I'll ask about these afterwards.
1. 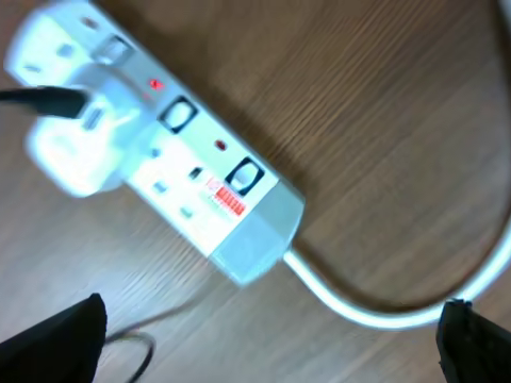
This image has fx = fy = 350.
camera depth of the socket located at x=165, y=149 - 21.7 cm
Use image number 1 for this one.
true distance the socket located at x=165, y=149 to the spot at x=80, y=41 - 8.6 cm
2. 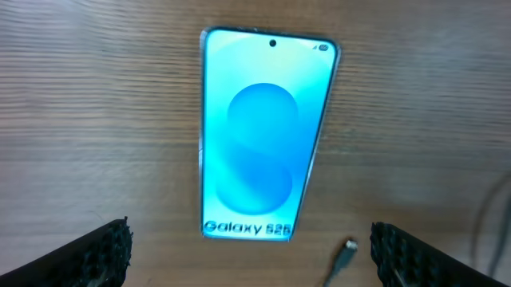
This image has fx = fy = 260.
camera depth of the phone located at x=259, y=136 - 15.7 cm
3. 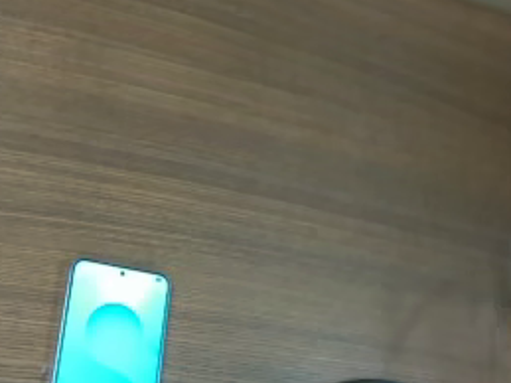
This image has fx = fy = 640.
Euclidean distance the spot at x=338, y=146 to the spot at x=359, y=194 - 4.3 cm
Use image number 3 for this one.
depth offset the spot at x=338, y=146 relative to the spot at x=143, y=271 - 11.4 cm
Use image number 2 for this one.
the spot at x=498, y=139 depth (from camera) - 17.9 cm
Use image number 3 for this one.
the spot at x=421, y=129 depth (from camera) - 60.6 cm
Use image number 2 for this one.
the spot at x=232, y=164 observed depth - 16.5 cm
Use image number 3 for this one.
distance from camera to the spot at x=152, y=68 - 49.0 cm
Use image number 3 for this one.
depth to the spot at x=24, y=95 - 43.4 cm
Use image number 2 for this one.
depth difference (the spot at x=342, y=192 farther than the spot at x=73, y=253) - 12.4 cm
